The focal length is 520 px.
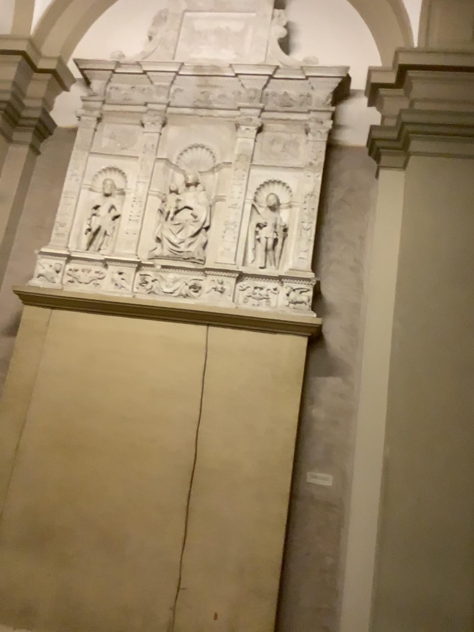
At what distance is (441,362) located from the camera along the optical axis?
3.32 metres

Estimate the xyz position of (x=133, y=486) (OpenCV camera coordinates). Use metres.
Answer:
(-0.70, 1.16, 3.51)

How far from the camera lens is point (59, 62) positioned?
176 inches

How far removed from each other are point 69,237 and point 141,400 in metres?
1.46

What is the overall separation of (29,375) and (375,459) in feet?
8.22

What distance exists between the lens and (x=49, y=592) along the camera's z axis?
11.1ft

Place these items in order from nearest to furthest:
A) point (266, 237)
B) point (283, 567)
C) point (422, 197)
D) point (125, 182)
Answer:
point (283, 567), point (422, 197), point (266, 237), point (125, 182)

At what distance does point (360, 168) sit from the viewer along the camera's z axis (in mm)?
4207

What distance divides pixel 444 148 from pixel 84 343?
295cm

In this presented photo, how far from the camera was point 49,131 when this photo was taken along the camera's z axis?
15.0 ft

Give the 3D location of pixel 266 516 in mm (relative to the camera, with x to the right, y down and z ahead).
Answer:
(184, 1296, 3355)

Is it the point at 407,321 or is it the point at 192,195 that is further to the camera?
the point at 192,195

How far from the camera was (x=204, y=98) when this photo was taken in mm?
4336

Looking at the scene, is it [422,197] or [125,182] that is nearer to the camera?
[422,197]

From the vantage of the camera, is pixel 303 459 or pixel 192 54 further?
pixel 192 54

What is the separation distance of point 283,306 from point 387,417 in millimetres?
1034

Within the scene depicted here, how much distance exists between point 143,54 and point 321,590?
436 cm

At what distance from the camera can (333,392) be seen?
3.74 metres

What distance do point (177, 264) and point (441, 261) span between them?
6.14 feet

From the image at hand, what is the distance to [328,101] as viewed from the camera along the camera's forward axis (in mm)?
4168

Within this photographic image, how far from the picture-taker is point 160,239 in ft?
13.2

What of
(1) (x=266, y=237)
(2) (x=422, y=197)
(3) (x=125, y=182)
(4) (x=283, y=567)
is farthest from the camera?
(3) (x=125, y=182)

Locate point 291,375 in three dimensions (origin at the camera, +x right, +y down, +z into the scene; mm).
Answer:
(364, 417, 3568)
